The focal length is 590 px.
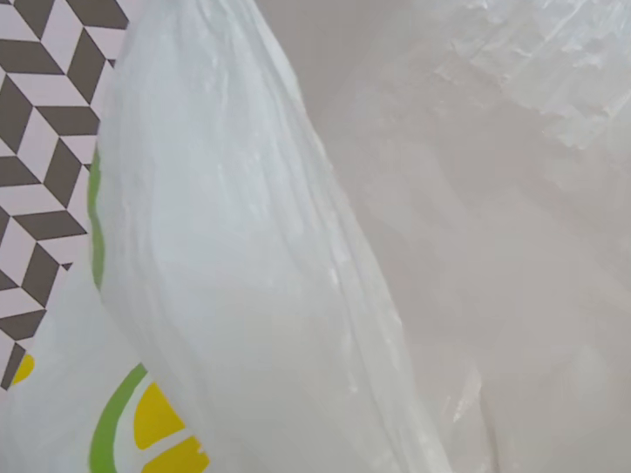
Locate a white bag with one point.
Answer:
(479, 185)

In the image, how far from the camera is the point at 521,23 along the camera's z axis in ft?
0.655

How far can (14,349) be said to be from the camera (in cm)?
42.4

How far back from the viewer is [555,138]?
0.735 feet

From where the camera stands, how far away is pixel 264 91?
0.099 meters

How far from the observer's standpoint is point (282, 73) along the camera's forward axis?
0.327 ft

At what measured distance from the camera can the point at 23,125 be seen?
39.5 cm
